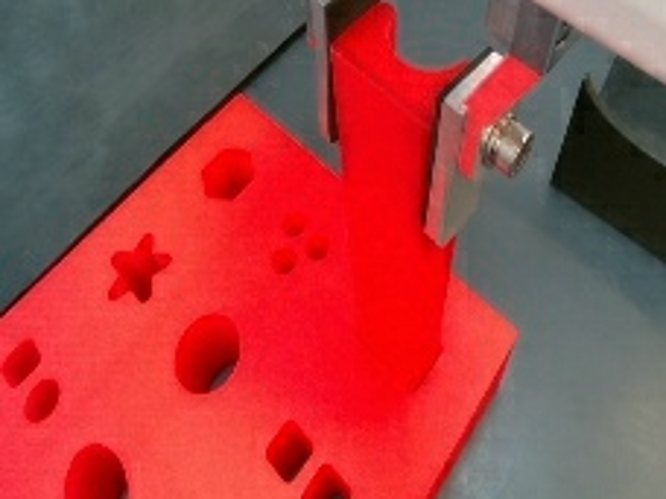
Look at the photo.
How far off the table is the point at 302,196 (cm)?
5 centimeters
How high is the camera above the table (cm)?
26 centimeters
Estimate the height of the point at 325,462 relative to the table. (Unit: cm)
5 centimeters
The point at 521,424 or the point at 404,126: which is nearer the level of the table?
the point at 521,424
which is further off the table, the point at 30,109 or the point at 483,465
the point at 30,109
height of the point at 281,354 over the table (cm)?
5 centimeters
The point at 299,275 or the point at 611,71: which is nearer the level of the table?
the point at 611,71
